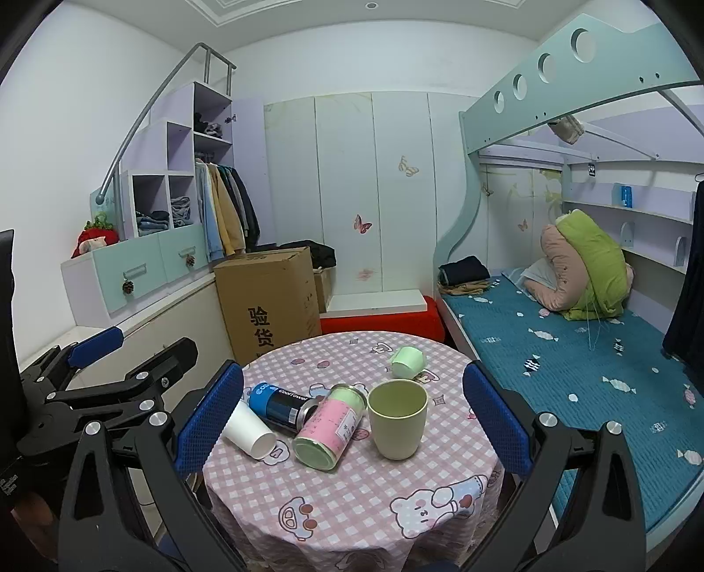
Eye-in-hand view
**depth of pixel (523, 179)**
5.3 feet.

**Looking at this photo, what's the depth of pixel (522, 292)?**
5.1 feet.

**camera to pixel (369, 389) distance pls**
1.7 feet.

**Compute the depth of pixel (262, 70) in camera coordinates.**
5.0 feet.

